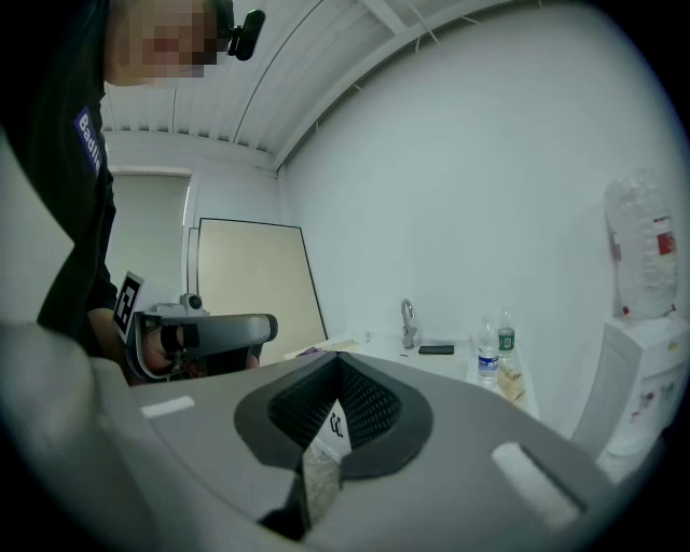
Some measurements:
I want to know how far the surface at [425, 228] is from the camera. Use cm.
About 73cm from the camera.
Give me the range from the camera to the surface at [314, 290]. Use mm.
It's 1417mm away.
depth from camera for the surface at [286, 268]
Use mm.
1312mm, roughly.
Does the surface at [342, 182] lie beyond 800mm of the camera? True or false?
True
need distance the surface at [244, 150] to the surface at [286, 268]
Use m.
I get 1.65m.
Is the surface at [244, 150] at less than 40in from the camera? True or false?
False
